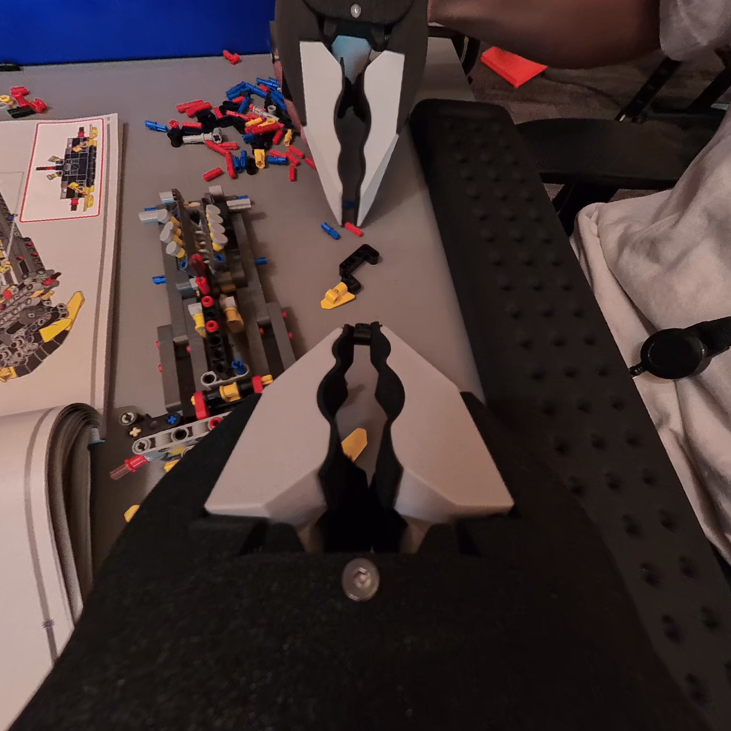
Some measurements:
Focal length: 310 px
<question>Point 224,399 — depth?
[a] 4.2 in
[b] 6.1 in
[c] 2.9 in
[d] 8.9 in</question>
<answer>[b]</answer>
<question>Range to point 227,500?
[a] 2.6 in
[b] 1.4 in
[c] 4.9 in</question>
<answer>[a]</answer>
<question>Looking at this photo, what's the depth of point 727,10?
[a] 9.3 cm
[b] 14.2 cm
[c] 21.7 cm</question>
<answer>[c]</answer>
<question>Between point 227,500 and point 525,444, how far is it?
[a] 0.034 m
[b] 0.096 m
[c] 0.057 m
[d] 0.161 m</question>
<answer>[d]</answer>
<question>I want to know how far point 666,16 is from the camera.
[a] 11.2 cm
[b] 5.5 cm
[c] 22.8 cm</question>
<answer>[c]</answer>
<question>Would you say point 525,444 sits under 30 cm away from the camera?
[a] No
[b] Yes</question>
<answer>[b]</answer>
